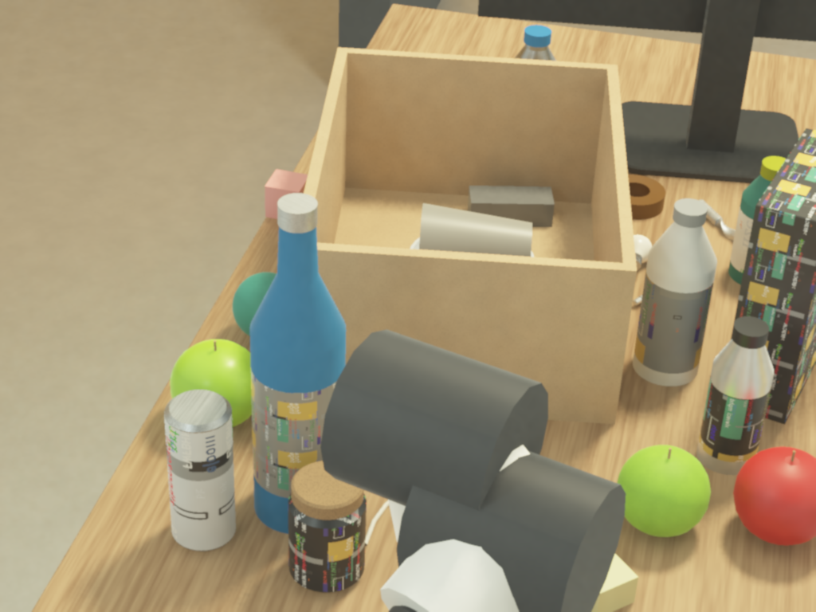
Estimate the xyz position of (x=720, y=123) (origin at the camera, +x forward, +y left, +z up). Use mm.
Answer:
(1867, -365, 214)

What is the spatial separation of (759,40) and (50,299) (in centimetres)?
196.8

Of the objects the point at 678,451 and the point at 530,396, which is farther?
the point at 678,451

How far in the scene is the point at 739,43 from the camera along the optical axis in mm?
1808

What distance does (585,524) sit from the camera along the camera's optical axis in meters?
0.796

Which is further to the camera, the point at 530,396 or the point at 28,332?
the point at 28,332

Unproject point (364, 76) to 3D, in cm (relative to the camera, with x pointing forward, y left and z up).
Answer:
(172.2, 4.7, 24.7)

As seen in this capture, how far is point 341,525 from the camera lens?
4.070ft

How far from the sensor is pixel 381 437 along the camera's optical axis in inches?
32.46

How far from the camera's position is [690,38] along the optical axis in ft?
13.102

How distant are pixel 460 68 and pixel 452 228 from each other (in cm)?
28.3

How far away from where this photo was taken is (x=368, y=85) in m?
1.728

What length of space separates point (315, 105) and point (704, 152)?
6.077 ft

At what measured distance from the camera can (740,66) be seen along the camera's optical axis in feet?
5.986

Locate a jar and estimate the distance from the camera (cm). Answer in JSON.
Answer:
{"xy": [325, 531], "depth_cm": 123.9}

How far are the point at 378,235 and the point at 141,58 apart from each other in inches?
87.18

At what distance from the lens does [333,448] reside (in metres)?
0.840

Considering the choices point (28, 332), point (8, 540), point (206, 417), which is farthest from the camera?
point (28, 332)
